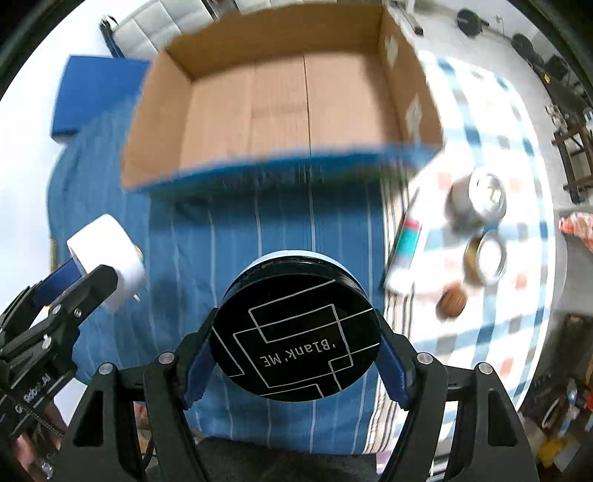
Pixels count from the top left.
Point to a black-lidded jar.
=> column 295, row 334
